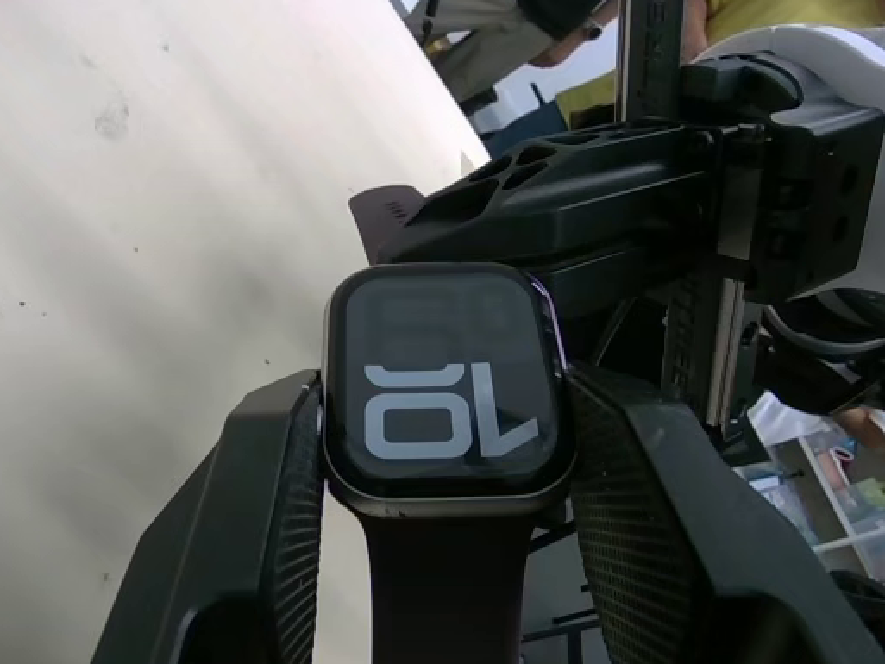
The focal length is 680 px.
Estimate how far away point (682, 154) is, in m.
0.126
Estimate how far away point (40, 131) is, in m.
0.174
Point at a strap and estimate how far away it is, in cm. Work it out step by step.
Position in the image: (447, 575)
Endpoints: (373, 627), (518, 627)
Size in the image = 518 − 373 = 145 px
Real size ≈ 2.0 cm
Distance from the camera = focal length × real size ÷ size in the image = 680 × 2.0 ÷ 145 = 9.4 cm
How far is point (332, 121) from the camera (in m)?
0.340
